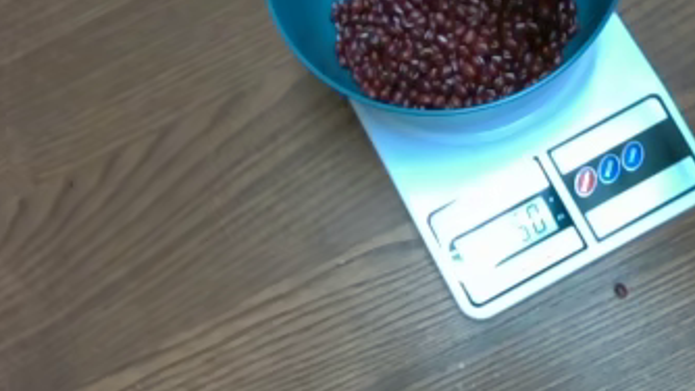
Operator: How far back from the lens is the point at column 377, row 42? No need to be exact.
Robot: Somewhere near 35 centimeters.
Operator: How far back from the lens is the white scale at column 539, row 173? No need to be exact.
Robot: Somewhere near 35 centimeters.
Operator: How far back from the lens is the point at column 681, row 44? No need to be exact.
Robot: Somewhere near 37 centimeters.
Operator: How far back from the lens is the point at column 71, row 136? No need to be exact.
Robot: Somewhere near 45 centimeters.
